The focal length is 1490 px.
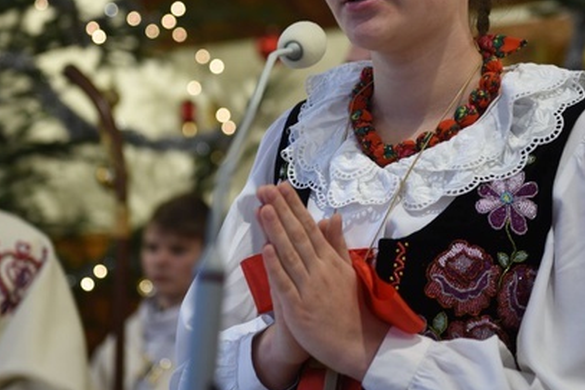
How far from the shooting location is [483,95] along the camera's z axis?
216 centimetres

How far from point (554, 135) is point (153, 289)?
12.6 ft

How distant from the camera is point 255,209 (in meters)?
2.27

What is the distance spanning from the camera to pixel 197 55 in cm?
740

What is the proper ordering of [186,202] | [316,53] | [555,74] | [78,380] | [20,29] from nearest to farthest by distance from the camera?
[316,53]
[555,74]
[78,380]
[186,202]
[20,29]

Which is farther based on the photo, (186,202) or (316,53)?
(186,202)

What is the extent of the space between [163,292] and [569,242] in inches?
145

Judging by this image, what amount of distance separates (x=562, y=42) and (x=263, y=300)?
4039 mm

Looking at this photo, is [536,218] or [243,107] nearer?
[536,218]

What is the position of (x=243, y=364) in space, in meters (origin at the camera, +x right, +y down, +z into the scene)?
(-0.07, 0.24, 2.09)

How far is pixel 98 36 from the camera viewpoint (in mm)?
6334

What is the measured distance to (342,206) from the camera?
214 centimetres

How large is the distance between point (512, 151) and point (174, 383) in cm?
64

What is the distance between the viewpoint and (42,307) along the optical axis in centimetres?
392

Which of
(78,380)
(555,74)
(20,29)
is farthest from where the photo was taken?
(20,29)

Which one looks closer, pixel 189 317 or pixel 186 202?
pixel 189 317

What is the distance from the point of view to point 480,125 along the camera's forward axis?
2.12 metres

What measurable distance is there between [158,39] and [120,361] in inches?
74.6

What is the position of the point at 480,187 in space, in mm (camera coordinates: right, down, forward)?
(258, -10, 2039)

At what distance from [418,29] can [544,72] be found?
198mm

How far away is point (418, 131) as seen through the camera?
7.21 feet

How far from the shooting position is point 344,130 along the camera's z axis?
228 centimetres

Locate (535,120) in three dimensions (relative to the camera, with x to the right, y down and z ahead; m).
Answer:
(0.34, -0.10, 2.06)
